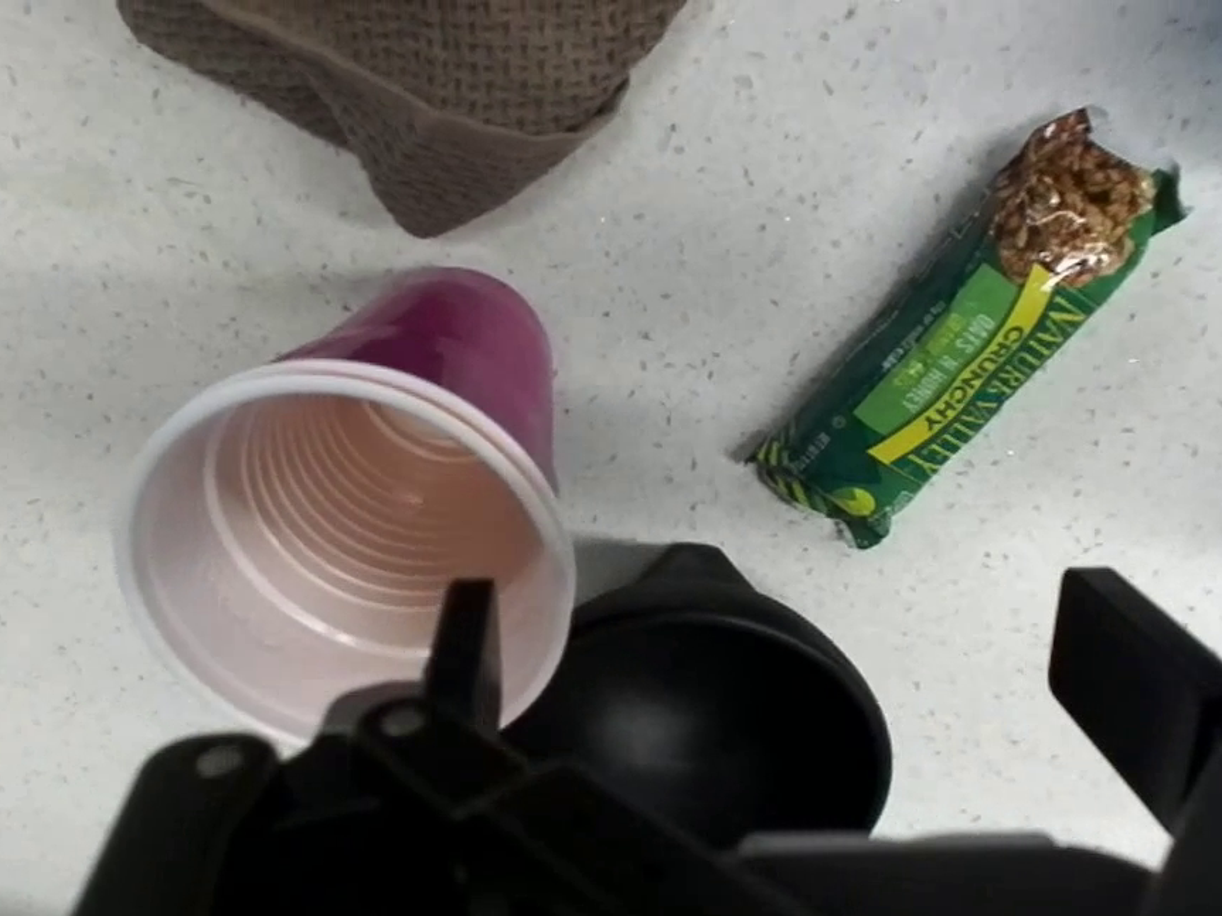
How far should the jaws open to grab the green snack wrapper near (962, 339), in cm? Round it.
4

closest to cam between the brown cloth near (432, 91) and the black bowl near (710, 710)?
brown cloth

